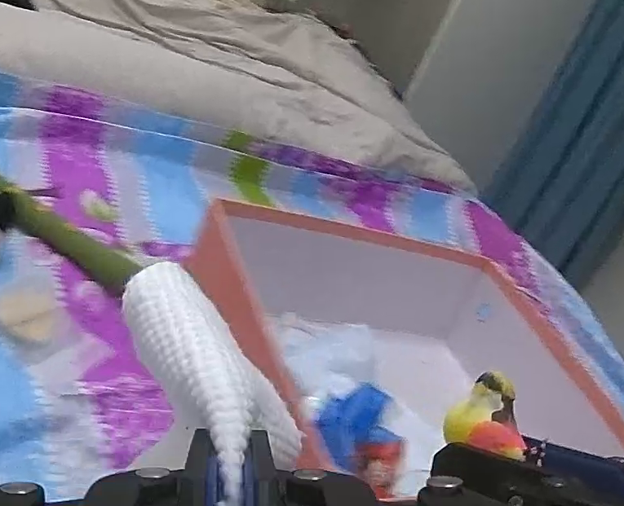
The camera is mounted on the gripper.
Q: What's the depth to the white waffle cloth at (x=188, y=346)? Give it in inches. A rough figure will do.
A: That's 6 in.
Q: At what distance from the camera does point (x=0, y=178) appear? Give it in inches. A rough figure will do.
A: Looks like 22 in.
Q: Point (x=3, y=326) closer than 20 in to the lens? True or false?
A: True.
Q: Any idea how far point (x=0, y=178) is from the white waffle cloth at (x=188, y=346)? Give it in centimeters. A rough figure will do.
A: That's roughly 49 cm.
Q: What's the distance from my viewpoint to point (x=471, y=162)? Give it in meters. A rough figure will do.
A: Point (x=471, y=162) sits about 2.57 m away.
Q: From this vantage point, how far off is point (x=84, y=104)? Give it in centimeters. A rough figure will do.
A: It's roughly 72 cm from the lens.
